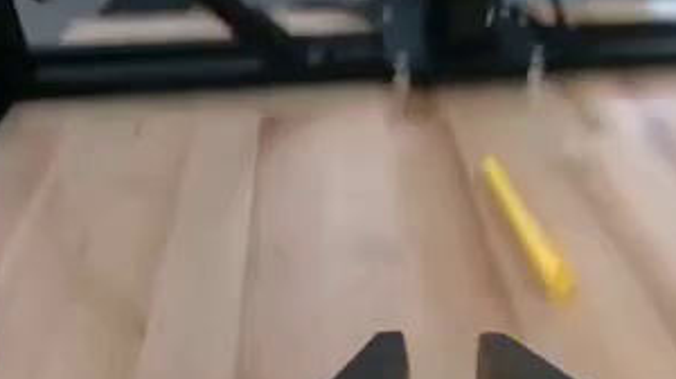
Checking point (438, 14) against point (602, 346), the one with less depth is point (602, 346).
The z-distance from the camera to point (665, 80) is 0.59 m.
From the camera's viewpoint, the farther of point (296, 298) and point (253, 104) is point (253, 104).
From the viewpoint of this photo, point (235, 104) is 0.58 m away.
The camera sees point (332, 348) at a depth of 0.35 m.
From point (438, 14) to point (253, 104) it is 0.16 m.
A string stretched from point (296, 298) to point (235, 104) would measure 0.24 m.
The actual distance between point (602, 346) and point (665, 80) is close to 0.33 m.
